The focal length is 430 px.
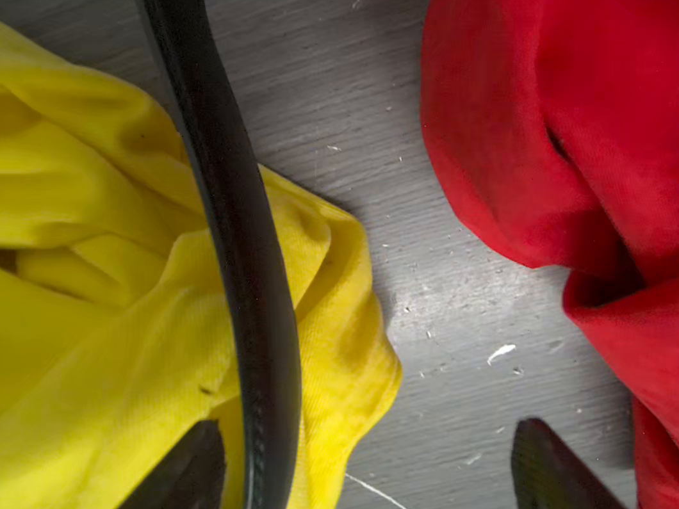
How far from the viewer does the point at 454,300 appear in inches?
8.03

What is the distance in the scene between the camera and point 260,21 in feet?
0.552

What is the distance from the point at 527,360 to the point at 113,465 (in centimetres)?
17.5

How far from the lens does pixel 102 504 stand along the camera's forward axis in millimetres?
125

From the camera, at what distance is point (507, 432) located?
0.226 meters

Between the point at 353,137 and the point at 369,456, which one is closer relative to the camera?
the point at 353,137

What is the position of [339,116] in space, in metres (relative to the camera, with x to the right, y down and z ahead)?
(0.001, -0.056, 0.179)

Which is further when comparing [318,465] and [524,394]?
[524,394]

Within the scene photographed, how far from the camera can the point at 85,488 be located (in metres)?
0.125

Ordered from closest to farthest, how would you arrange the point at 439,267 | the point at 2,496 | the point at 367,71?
the point at 2,496, the point at 367,71, the point at 439,267

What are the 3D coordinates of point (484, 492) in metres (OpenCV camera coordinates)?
(0.078, 0.117, 0.240)

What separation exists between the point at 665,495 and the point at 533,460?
15.3 centimetres

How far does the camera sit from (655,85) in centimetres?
8.3

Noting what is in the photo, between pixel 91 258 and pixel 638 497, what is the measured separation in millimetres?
262

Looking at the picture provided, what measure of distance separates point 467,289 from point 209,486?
140mm

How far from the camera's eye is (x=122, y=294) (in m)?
0.153

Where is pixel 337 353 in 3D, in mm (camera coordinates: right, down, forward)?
(0, 36, 176)

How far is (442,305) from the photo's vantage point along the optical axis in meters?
0.205

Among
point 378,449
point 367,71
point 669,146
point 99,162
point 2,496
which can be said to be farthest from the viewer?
point 378,449

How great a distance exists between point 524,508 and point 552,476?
18mm

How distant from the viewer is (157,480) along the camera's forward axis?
0.264ft

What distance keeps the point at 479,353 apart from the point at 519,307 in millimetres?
29

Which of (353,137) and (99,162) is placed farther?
(353,137)
